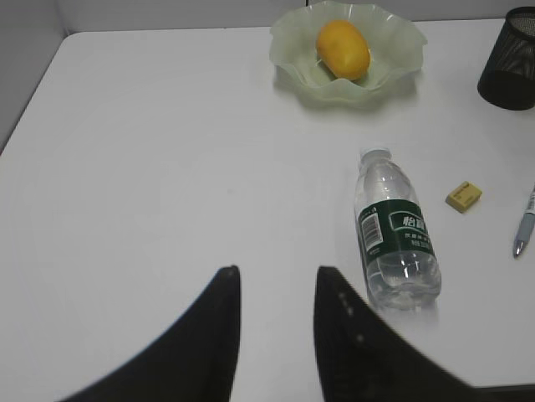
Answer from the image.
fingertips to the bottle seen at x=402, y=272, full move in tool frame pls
10.7 centimeters right, 11.2 centimeters down and 19.3 centimeters forward

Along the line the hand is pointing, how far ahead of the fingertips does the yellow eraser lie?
approximately 30.4 centimeters

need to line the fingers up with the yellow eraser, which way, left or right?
right

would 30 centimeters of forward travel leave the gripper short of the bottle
no

